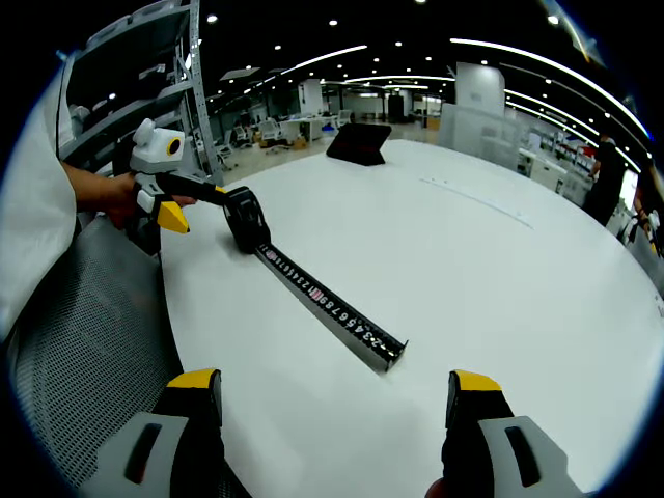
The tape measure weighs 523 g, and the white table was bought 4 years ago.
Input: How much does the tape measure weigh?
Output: 523 g
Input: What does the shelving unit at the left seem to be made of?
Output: Metal
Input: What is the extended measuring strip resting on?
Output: The extended measuring strip is resting on the white table.
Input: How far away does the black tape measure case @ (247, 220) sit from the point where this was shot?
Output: 27.6 cm
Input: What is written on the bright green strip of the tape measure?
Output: The strip is black, not green; it has numbers on it.
